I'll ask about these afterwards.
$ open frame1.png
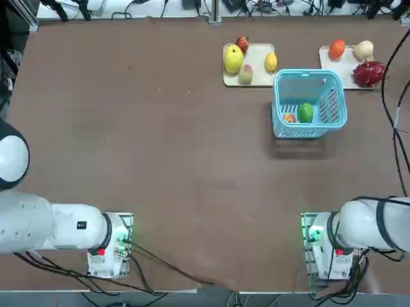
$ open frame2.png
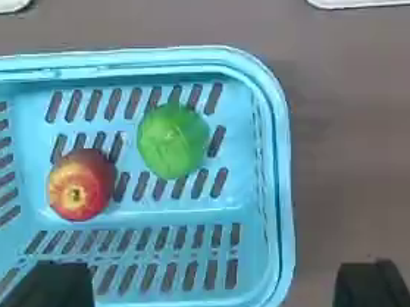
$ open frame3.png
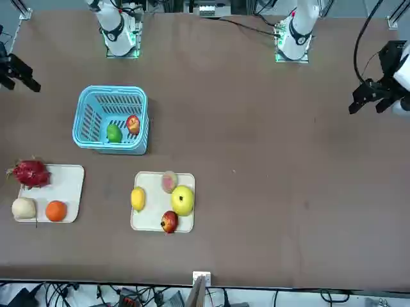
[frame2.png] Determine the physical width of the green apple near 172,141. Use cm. 7.7cm
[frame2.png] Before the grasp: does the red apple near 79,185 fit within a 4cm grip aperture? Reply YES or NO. NO
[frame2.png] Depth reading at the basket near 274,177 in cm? 44.6cm
